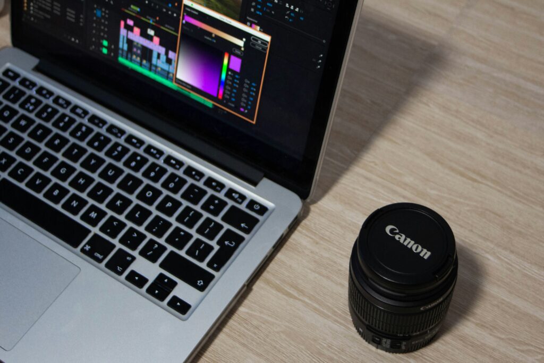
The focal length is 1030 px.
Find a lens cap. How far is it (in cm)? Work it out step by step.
Location: (406, 247)
Opposite edges: (358, 240), (455, 255)
Apparent span = sqrt((455 - 358)^2 + (255 - 240)^2) = 98 px
Physical span ≈ 6.4 cm
Distance = focal length * physical span / apparent span = 1030 * 6.4 / 98 = 67.3 cm
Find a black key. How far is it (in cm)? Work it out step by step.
Location: (186, 271)
Opposite edges: (164, 258), (209, 284)
Apparent span = sqrt((209 - 164)^2 + (284 - 258)^2) = 52 px
Physical span ≈ 3.7 cm
Distance = focal length * physical span / apparent span = 1030 * 3.7 / 52 = 73.3 cm
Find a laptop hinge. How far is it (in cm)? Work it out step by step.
Location: (154, 120)
Opposite edges: (38, 63), (262, 179)
Apparent span = sqrt((262 - 38)^2 + (179 - 63)^2) = 252 px
Physical span ≈ 20.0 cm
Distance = focal length * physical span / apparent span = 1030 * 20.0 / 252 = 81.7 cm
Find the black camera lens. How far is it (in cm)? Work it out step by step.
Location: (401, 277)
Opposite edges: (390, 352), (412, 204)
Apparent span = sqrt((412 - 390)^2 + (352 - 204)^2) = 150 px
Physical span ≈ 9.9 cm
Distance = focal length * physical span / apparent span = 1030 * 9.9 / 150 = 68.0 cm
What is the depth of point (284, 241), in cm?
77.5
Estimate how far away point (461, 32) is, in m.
0.920
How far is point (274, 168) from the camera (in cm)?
78.4
